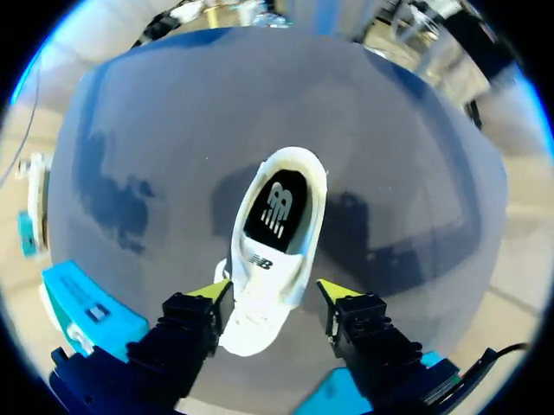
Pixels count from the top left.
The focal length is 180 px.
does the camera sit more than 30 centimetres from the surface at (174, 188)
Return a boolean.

false

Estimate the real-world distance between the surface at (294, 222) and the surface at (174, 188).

approx 18.4 centimetres

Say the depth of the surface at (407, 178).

23.5 centimetres, roughly.

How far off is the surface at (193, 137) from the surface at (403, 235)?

roughly 36.2 centimetres

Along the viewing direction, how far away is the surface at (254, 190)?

That's 16.0 centimetres.

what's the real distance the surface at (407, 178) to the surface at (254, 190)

approx 24.5 centimetres

